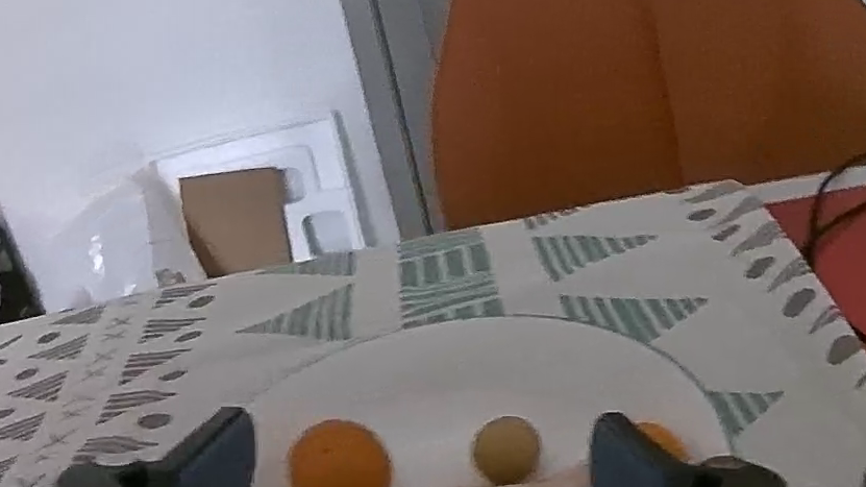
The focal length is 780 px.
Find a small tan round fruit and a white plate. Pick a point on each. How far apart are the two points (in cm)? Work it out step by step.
Small tan round fruit: pixel (509, 444), depth ≈ 29.1 cm
White plate: pixel (434, 384), depth ≈ 33.8 cm
Gap across the image ≈ 3.2 cm
Depth gap = 33.8 - 29.1 = 4.7 cm
Distance = √(gap across the image² + depth gap²) = √(3.2² + 4.7²) = 5.7 cm
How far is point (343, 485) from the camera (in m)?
0.280
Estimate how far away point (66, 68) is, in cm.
167.7
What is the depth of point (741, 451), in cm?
28.1
